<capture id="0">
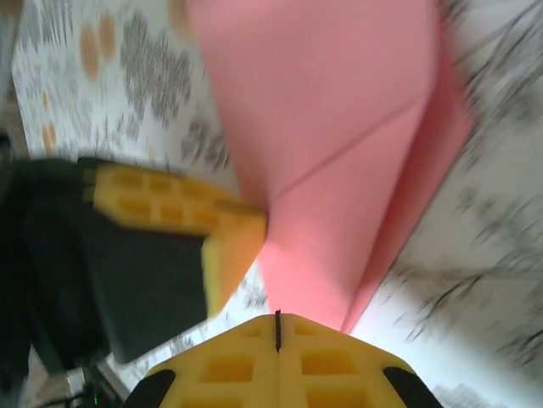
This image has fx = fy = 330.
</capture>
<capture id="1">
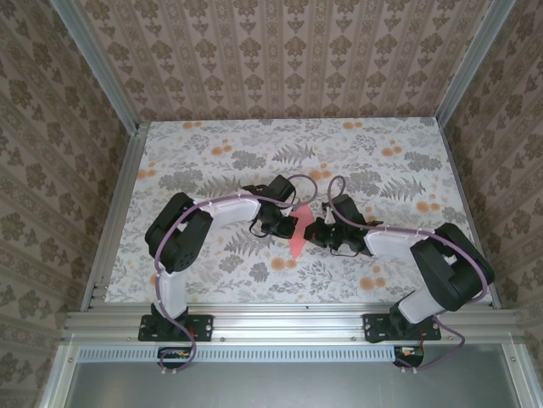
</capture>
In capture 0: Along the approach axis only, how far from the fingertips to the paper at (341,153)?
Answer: 3 cm
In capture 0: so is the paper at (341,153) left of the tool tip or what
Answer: No
